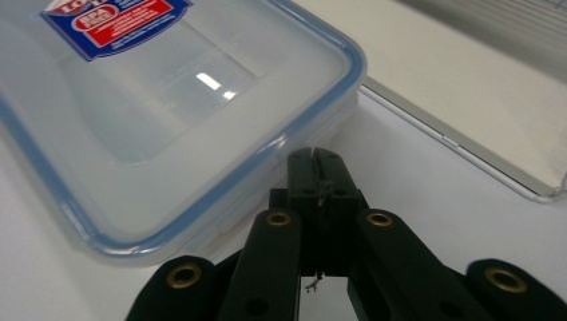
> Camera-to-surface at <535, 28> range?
Around 8.3 in
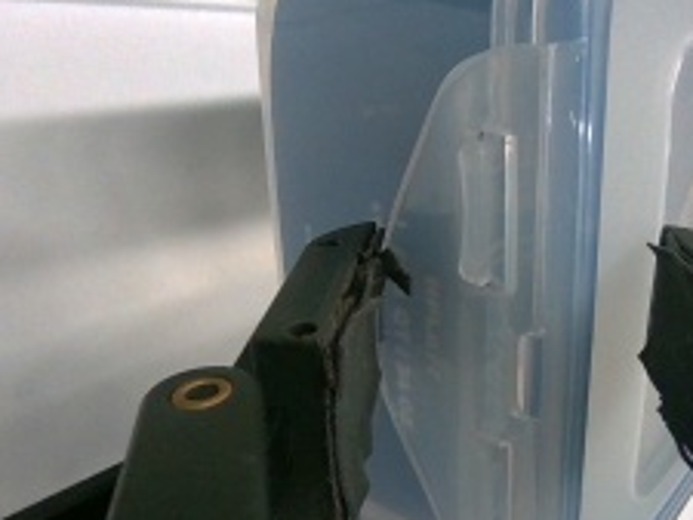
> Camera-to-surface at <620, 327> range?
Around 4.1 in
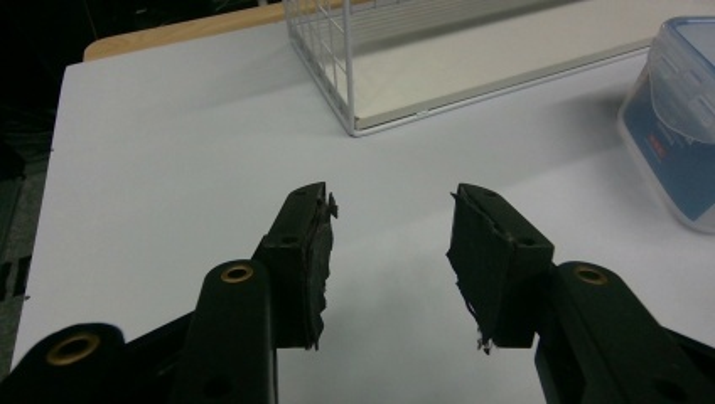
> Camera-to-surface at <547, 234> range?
Around 8.0 in
